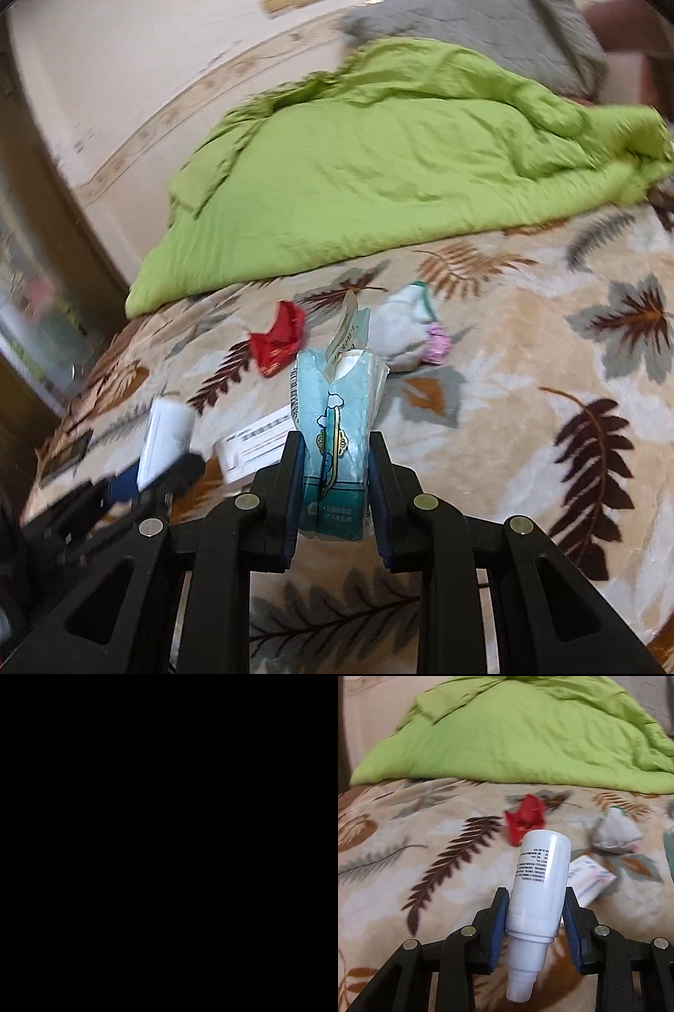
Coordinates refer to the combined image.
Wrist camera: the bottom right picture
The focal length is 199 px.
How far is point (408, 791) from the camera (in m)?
0.392
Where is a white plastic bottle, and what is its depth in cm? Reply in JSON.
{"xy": [540, 888], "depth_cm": 9.8}
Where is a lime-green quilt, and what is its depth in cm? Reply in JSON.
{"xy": [524, 733], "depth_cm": 49.3}
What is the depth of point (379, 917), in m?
0.150
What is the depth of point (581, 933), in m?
0.079
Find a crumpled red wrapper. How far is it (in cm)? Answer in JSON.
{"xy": [525, 820], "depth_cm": 29.1}
